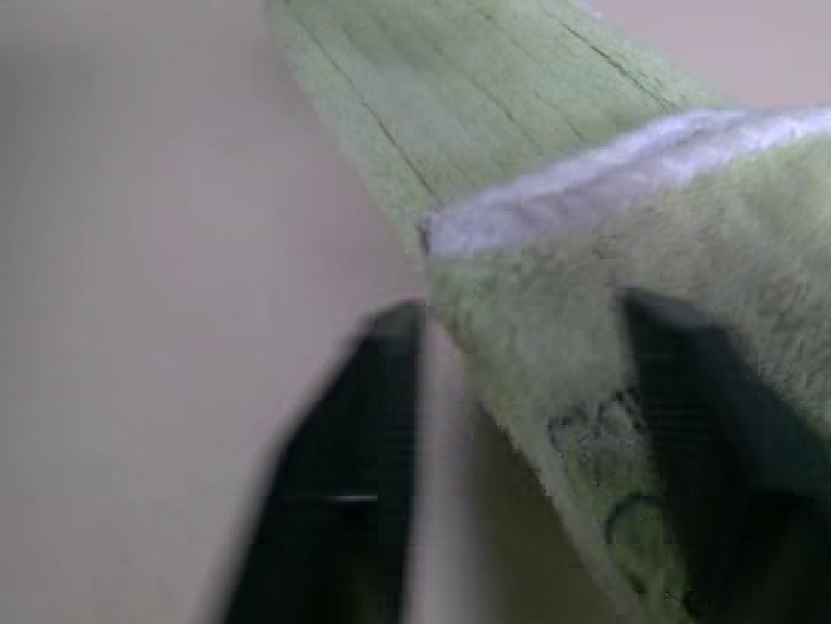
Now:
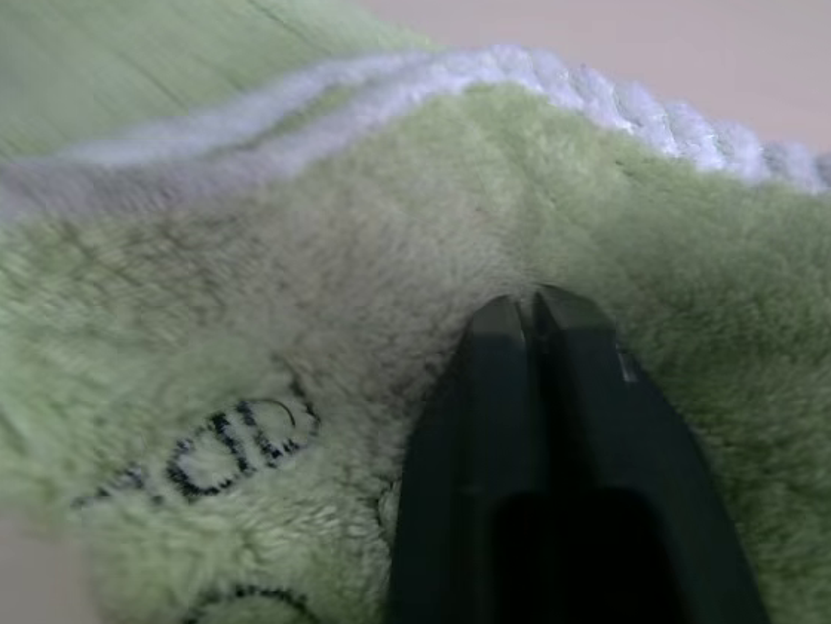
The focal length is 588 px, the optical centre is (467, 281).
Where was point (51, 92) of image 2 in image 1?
[439, 114]
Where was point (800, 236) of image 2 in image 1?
out of view
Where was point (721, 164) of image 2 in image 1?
out of view
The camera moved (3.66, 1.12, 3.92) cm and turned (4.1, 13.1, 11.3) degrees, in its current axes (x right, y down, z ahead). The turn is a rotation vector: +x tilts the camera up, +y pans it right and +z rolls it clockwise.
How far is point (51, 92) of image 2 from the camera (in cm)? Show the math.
Match in image 1: (439, 114)
Lens distortion: small
With the camera's turn undone = (439, 114) rotated by (-4.1, -13.1, -11.3) degrees = (273, 175)
Disparity in x = 273 - 51 = 222 px
Pixels from centre = 273 - 467 = -194 px
Depth = (focal length * move right - pixels from centre * move ahead) / disparity = (588 * 3.66 - (-194) * 3.92) / 222 = (2152.08 - (-760.48)) / 222 = 2912.56 / 222 = 13.1 cm
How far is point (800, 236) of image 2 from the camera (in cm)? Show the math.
Match in image 1: out of view, so can't triangulate
Estimated depth: about 8.8 cm
